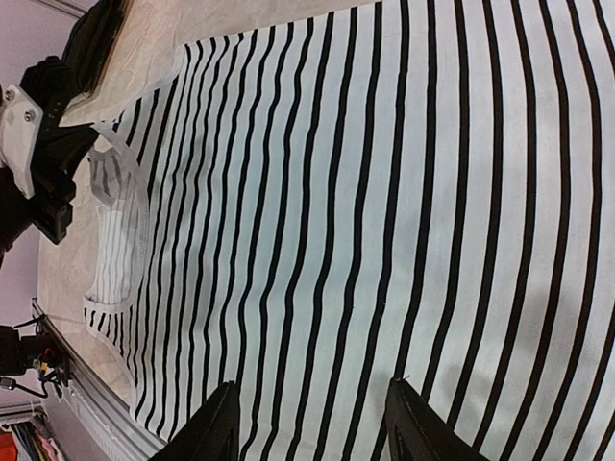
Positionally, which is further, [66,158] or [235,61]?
[235,61]

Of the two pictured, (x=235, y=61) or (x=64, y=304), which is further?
(x=64, y=304)

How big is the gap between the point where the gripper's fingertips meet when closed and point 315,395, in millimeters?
107

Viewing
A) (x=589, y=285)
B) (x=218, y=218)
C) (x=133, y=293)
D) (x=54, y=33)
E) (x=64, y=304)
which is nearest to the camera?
(x=589, y=285)

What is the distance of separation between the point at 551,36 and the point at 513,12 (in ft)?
0.09

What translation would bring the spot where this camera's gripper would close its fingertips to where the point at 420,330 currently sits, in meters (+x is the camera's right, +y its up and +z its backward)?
(0.057, 0.000, -0.067)

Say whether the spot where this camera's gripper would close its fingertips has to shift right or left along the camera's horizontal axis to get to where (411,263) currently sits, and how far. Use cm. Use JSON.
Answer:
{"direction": "right", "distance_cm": 5.3}

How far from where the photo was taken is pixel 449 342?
15.1 centimetres

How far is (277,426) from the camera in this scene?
0.20 meters

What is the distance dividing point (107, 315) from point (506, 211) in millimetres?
413

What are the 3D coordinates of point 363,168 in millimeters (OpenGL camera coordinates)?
(31, 35, -185)

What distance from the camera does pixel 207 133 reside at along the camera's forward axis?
0.856 ft

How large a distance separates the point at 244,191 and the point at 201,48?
17.9 centimetres

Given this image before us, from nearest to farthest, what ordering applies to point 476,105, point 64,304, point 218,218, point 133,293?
point 476,105 → point 218,218 → point 133,293 → point 64,304

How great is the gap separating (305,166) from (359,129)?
4.2 centimetres

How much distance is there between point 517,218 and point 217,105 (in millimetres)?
238

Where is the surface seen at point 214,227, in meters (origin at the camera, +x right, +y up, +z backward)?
(-0.072, 0.002, -0.244)

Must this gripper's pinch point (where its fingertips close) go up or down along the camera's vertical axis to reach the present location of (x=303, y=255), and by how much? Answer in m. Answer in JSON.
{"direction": "up", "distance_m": 0.036}

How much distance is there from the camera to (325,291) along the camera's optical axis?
0.19 m

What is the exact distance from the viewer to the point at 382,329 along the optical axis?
0.17 metres

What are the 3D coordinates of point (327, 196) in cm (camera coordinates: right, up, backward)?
(1.1, 2.0, -19.6)

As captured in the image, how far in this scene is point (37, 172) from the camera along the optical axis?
180mm

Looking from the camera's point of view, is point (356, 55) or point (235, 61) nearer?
point (356, 55)

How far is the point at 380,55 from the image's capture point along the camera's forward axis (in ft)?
0.61

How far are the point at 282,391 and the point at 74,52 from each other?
638 mm

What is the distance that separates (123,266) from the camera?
0.32m

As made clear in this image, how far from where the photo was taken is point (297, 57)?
8.65 inches
